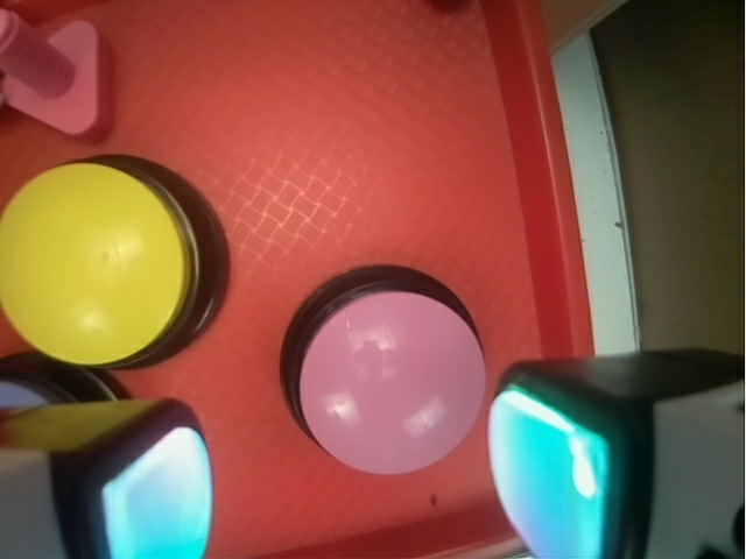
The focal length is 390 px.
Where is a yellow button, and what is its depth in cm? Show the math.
Pixel: (94, 261)
Edges: (94, 164), (94, 363)
Span in pixels = 363 - 164 = 199 px
Actual span ~ 6.9 cm
Distance from the camera = focal length * actual span / span in pixels = 390 * 6.9 / 199 = 13.5 cm
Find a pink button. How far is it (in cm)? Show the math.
Pixel: (392, 373)
Edges: (300, 382), (484, 382)
Span in pixels = 484 - 300 = 184 px
Actual span ~ 7.0 cm
Distance from the camera = focal length * actual span / span in pixels = 390 * 7.0 / 184 = 14.8 cm
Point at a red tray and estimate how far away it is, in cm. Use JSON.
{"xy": [358, 133], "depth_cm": 16.9}
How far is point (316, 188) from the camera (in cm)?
16.9
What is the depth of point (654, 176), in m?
0.172
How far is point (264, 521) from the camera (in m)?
0.179
